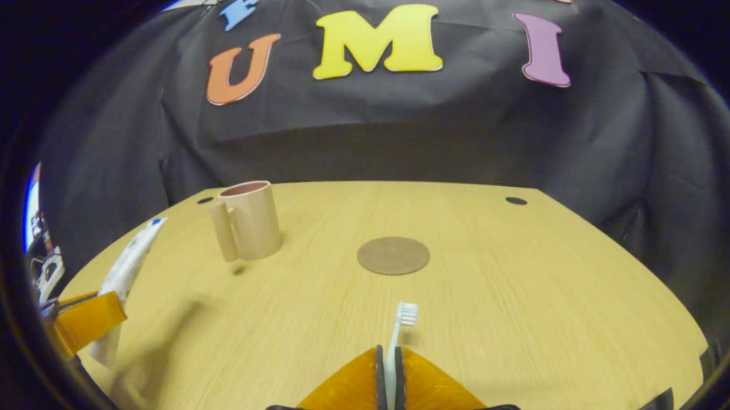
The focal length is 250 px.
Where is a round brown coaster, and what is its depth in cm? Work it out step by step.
Position in the image: (393, 255)
Opposite edges: (357, 255), (430, 255)
Size in the image = 430 − 357 = 73 px
Physical size ≈ 10.0 cm
Distance = focal length × physical size ÷ size in the image = 250 × 10.0 ÷ 73 = 34.2 cm
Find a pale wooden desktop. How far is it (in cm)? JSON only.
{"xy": [554, 289], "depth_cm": 26.6}
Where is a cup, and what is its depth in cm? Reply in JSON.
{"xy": [250, 219], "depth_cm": 29.9}
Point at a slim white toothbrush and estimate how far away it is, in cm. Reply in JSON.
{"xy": [404, 317], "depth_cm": 18.4}
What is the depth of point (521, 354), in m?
0.183
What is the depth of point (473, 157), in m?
0.645
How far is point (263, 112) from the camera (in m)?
0.594
